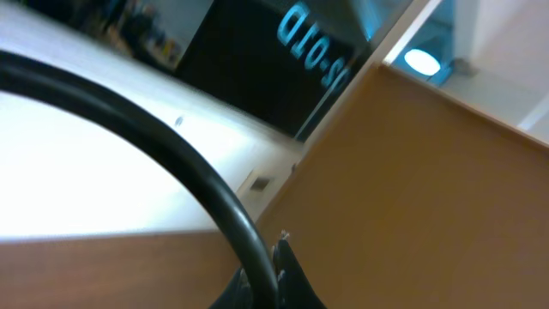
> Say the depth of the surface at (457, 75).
63.9 inches
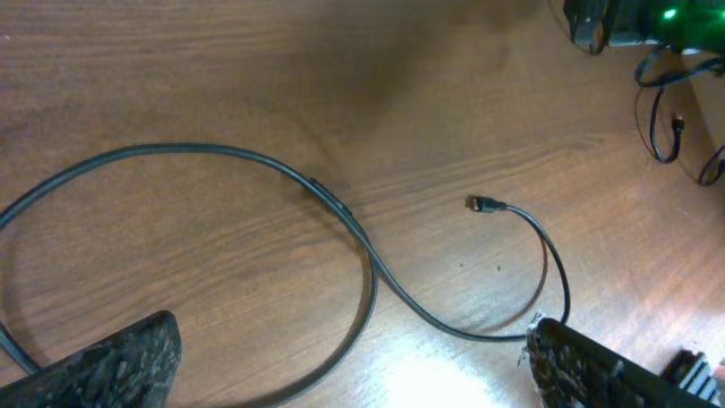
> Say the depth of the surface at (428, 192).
14.0 inches
